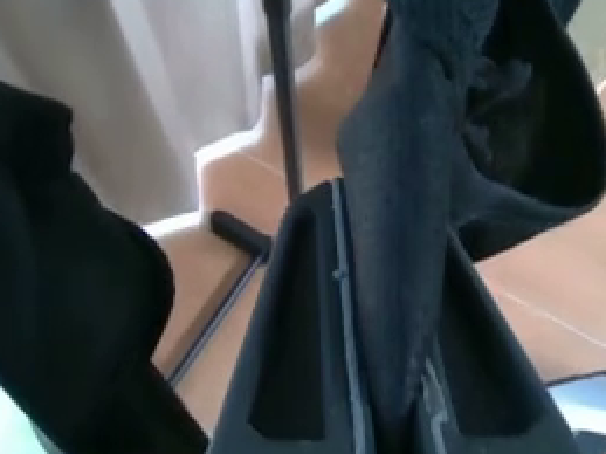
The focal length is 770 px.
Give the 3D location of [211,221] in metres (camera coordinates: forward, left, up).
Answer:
(1.469, 0.177, 0.011)

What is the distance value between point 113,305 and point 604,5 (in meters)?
1.19

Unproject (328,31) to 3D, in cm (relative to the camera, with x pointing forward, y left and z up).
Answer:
(164.6, -5.5, 42.3)

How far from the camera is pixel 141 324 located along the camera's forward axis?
14.83 inches

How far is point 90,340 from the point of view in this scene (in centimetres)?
33.4

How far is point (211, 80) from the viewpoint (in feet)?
4.23

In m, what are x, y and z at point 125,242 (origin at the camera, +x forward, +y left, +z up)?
(0.395, 0.093, -0.008)

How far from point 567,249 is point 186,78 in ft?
2.55

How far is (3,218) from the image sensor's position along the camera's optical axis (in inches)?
11.91

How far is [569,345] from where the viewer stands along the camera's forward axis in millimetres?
1358

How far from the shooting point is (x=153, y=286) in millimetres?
397

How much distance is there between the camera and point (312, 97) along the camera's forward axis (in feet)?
5.17

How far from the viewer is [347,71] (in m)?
1.61

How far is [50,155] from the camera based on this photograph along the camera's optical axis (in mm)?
372

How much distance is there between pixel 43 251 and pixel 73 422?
0.07 meters

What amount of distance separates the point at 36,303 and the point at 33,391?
0.117ft
